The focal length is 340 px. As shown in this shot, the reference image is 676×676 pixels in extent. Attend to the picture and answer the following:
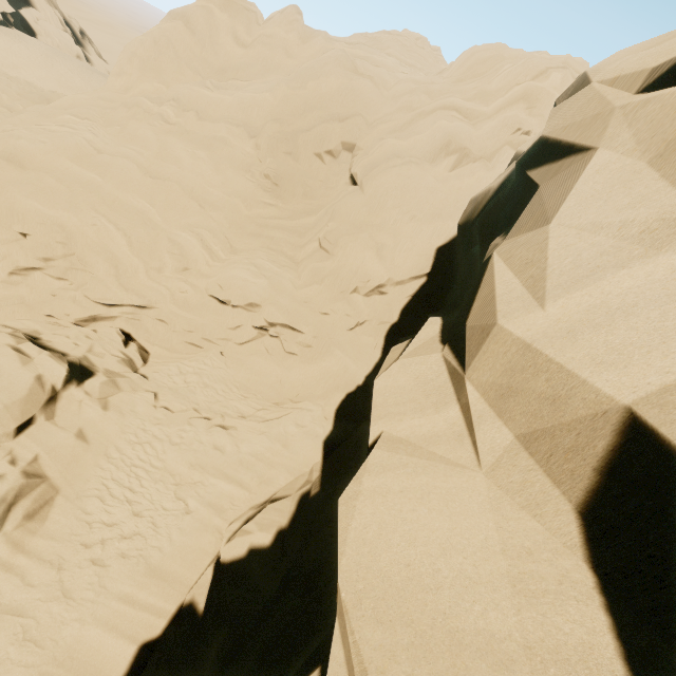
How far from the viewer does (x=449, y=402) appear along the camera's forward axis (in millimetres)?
3359

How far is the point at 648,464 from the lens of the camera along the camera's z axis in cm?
177

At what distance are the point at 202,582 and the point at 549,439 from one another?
32.8 feet

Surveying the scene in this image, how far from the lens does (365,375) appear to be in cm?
1384

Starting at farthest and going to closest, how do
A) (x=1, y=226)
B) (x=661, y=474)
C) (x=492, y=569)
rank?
(x=1, y=226)
(x=492, y=569)
(x=661, y=474)

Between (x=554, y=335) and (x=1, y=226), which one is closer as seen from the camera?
(x=554, y=335)

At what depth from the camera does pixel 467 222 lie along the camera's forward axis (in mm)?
9688

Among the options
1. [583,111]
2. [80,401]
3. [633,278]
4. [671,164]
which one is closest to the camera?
[633,278]

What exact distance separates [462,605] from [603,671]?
2.11 ft

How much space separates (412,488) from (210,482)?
9644 mm

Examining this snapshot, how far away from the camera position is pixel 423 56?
80.7 ft

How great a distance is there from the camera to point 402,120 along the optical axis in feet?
45.7

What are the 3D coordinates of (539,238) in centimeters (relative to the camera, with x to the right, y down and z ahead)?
(186, -92, 313)

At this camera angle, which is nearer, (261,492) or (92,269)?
(261,492)

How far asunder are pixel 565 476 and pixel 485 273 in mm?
2143

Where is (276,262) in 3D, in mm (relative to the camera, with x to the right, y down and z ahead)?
(-2669, -3263, 14602)

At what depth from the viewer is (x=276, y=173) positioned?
607 inches

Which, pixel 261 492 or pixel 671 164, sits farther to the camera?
pixel 261 492

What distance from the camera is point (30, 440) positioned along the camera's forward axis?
28.5 feet

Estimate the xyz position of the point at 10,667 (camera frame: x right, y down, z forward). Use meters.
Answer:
(-6.37, 6.39, 6.56)

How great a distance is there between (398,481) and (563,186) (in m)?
3.31

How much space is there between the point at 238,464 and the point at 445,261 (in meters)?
10.2

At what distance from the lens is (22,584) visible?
7.31 m
